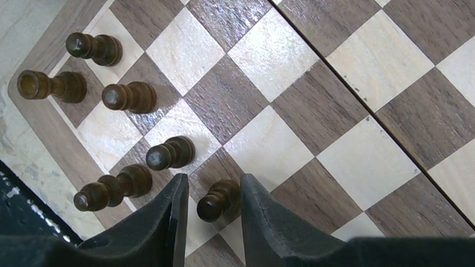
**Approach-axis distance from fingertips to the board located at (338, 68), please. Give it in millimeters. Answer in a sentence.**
The approach depth from the fingertips to the board located at (338, 68) is about 30 mm.

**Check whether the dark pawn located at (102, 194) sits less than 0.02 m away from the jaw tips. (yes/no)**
No

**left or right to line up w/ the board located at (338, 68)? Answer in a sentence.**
Compared with the jaws, the board located at (338, 68) is off to the right.

